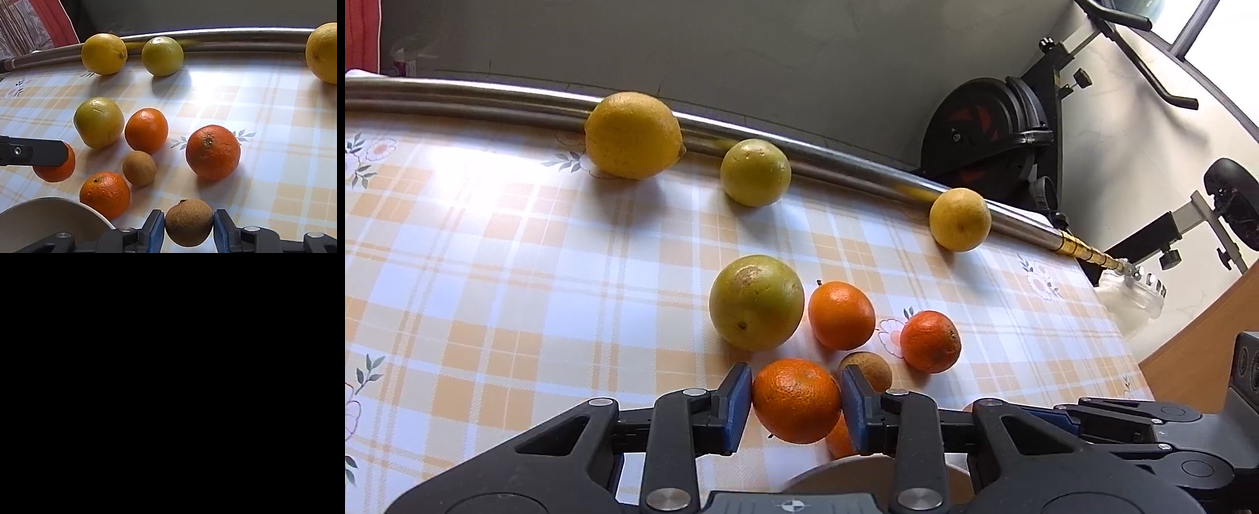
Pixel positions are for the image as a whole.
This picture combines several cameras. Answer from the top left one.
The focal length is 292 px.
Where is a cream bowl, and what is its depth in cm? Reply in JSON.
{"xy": [33, 219], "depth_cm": 20.6}
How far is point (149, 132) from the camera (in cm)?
22.8
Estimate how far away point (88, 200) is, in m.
0.195
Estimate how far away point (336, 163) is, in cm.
18.8
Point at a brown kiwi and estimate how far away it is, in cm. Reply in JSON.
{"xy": [189, 227], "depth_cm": 12.8}
